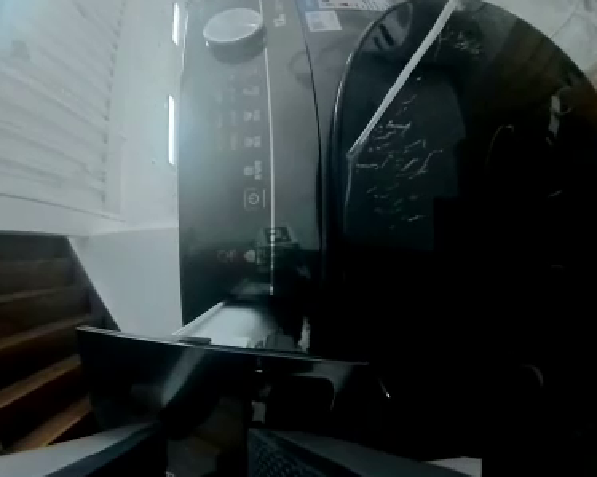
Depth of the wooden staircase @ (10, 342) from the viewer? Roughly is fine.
2 ft.
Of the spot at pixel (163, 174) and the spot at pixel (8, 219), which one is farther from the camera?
The spot at pixel (163, 174).
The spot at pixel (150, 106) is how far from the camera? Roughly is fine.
10 ft.
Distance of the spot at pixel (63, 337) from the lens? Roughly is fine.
3 ft.
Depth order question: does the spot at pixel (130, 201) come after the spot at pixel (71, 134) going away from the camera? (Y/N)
Y.
